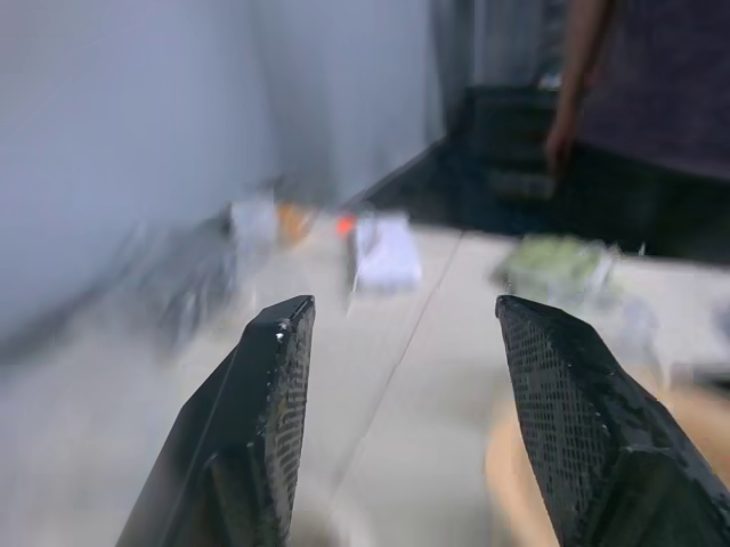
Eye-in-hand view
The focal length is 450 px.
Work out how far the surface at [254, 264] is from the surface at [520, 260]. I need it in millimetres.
353 mm
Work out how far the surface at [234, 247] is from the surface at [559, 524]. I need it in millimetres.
517 mm
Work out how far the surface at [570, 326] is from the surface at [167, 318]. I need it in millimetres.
551 mm
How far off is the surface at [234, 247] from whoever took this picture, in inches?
21.6 in
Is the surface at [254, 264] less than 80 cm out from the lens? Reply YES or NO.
YES
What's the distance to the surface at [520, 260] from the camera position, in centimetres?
60.6 cm
